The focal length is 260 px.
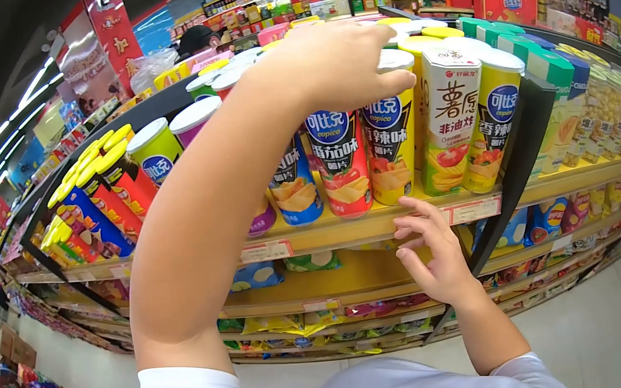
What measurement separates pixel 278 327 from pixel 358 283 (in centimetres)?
34.6

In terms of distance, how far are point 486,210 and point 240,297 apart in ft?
1.974

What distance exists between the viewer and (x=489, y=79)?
22.8 cm

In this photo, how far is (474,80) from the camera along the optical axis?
0.700ft

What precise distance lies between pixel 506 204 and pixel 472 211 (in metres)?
0.067

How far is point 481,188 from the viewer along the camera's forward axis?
338 millimetres

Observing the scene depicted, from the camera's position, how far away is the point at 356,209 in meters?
0.365

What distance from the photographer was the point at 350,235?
0.393 m

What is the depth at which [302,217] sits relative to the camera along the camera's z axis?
385mm

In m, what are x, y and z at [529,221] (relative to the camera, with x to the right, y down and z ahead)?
(0.559, 0.060, 0.491)

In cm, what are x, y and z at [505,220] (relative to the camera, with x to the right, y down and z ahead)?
(34.3, 4.0, 36.3)

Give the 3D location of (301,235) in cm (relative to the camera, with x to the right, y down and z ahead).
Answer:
(-1.4, 6.4, 39.5)

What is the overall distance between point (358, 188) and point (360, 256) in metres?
0.337

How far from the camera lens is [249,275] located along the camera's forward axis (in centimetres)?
61.0

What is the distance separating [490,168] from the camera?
1.007 feet

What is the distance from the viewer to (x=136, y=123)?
0.511 m
